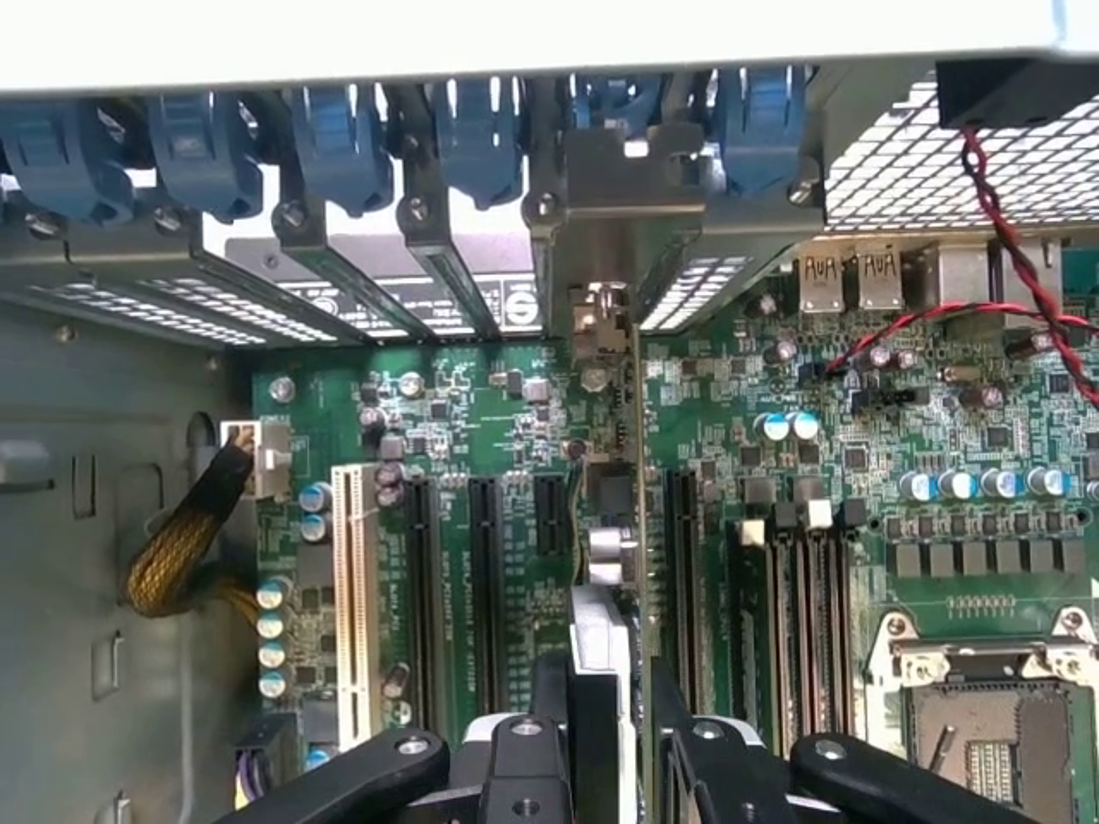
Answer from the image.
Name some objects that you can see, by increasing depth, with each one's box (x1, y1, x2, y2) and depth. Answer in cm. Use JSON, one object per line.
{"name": "blue plastic latch", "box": [714, 65, 805, 196], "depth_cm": 9.3}
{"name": "blue plastic latch", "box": [431, 77, 522, 209], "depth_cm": 9.4}
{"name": "blue plastic latch", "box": [0, 100, 134, 227], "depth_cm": 9.5}
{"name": "blue plastic latch", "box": [146, 93, 263, 223], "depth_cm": 9.5}
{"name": "blue plastic latch", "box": [292, 84, 393, 216], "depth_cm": 9.6}
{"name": "blue plastic latch", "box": [574, 76, 663, 139], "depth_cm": 9.8}
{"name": "black yellow cable bundle", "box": [124, 427, 258, 623], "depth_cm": 14.9}
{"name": "cylindrical capacitor", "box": [762, 338, 798, 366], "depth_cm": 20.5}
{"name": "cylindrical capacitor", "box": [381, 663, 410, 700], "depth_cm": 20.8}
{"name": "cylindrical capacitor", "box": [258, 642, 287, 670], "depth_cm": 20.8}
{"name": "black memory slot", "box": [665, 469, 704, 711], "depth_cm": 20.8}
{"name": "cylindrical capacitor", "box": [958, 385, 1005, 410], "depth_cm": 20.8}
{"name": "cylindrical capacitor", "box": [938, 470, 977, 500], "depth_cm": 20.9}
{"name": "cylindrical capacitor", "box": [1027, 467, 1068, 498], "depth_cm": 20.9}
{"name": "cylindrical capacitor", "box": [786, 410, 819, 441], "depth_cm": 20.9}
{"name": "cylindrical capacitor", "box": [981, 469, 1018, 500], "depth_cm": 21.0}
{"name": "cylindrical capacitor", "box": [754, 412, 790, 443], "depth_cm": 21.0}
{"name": "cylindrical capacitor", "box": [898, 470, 932, 503], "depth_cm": 21.0}
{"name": "cylindrical capacitor", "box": [299, 482, 331, 513], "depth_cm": 21.0}
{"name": "black memory slot", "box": [467, 477, 508, 714], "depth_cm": 21.1}

